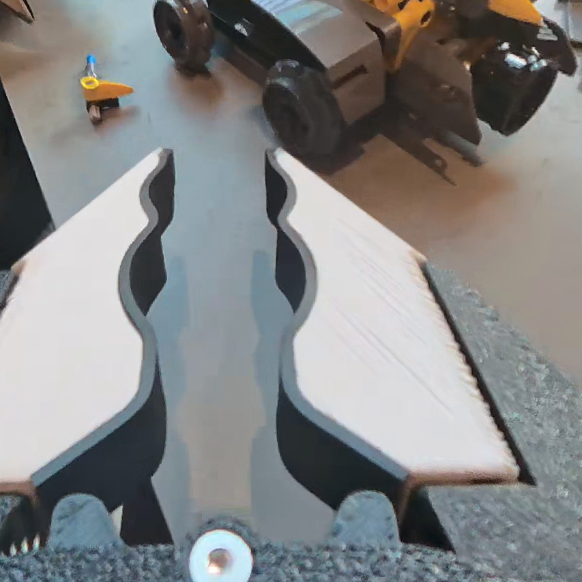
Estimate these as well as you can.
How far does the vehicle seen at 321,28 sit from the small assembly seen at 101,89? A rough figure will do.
11 cm.
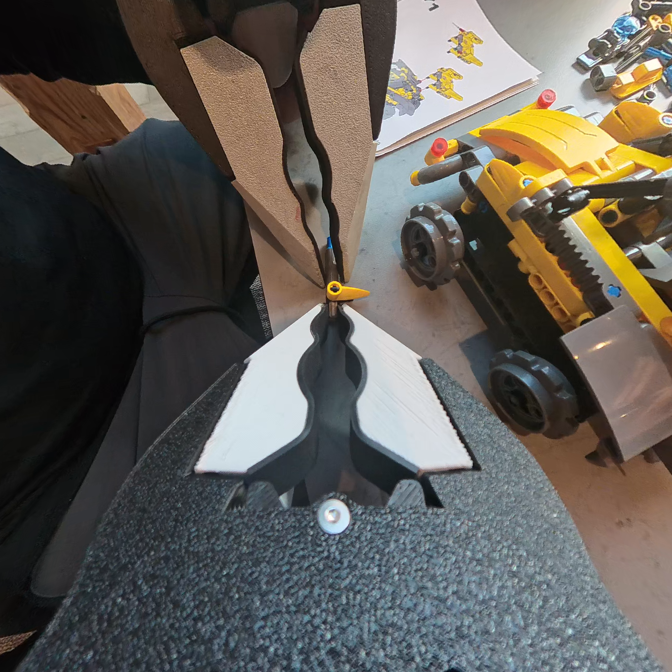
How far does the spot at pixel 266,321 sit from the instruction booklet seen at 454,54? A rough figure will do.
26 cm.
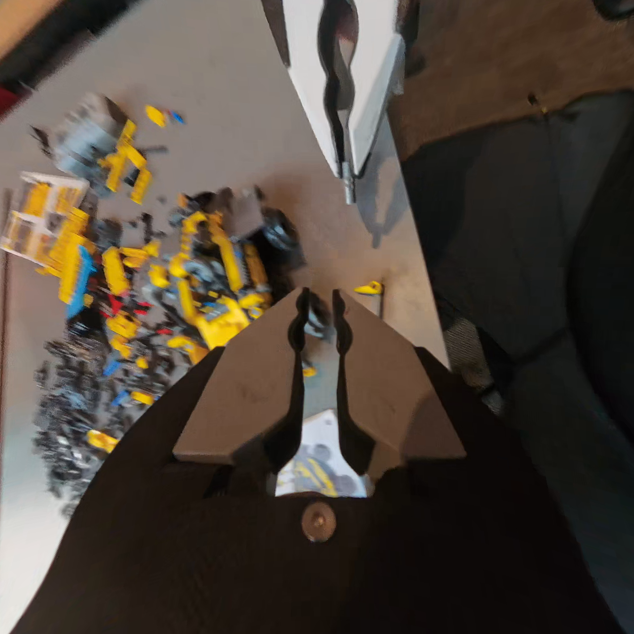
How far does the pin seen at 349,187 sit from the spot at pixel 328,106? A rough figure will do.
4 cm.
